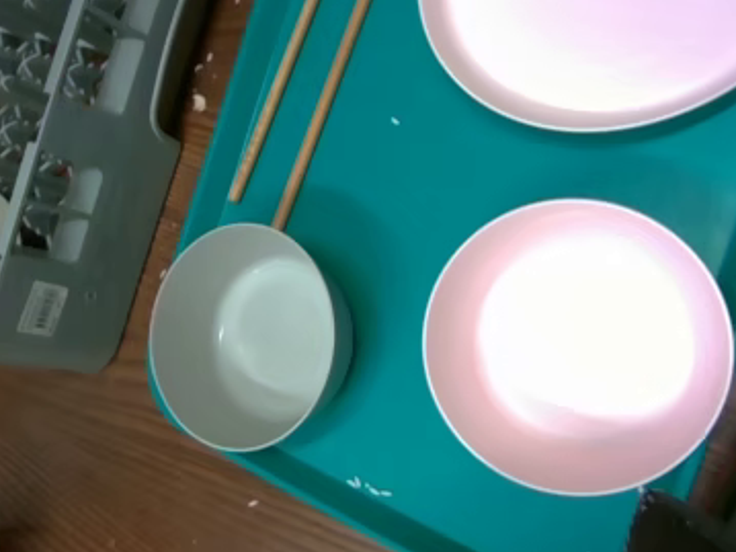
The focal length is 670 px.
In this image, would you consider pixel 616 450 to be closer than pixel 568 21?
Yes

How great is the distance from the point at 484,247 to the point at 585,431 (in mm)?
91

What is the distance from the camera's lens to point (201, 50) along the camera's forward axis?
448 millimetres

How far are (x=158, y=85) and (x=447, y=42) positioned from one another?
7.30 inches

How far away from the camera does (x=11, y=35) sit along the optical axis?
0.52m

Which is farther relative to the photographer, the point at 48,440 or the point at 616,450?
the point at 48,440

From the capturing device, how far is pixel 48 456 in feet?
1.52

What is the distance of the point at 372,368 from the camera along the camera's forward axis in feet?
1.20

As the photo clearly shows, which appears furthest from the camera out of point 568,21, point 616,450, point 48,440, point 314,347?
point 48,440

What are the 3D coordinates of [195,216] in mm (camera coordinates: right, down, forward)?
(-109, -37, 413)

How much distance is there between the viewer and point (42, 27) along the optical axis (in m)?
0.50

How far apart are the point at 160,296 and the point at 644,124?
260 millimetres

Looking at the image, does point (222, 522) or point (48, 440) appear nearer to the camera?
point (222, 522)

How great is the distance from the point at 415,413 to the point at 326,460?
59mm

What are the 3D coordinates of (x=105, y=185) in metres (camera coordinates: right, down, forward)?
(-0.164, -0.056, 0.402)

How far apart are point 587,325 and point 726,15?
14.9 cm

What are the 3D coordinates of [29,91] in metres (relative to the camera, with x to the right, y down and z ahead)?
(-0.258, -0.141, 0.485)

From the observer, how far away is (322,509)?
0.35 meters

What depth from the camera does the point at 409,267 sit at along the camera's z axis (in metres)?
0.36

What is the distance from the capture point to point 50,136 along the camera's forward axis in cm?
36.1

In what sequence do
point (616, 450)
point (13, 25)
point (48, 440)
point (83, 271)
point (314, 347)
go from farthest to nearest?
point (13, 25), point (48, 440), point (83, 271), point (314, 347), point (616, 450)

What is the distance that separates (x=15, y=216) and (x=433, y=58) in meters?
0.25

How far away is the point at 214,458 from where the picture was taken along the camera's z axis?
403 millimetres
